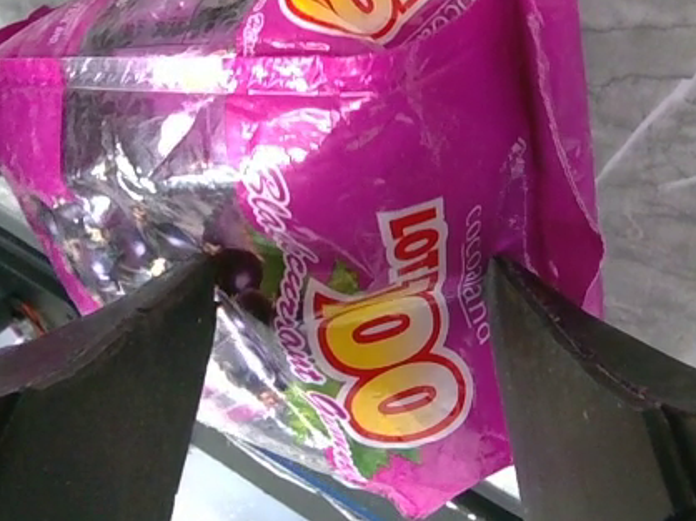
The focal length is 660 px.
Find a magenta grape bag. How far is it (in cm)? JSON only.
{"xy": [347, 124], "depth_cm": 10.9}
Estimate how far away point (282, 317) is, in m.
0.132
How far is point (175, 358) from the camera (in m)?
0.121
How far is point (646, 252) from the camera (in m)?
0.165
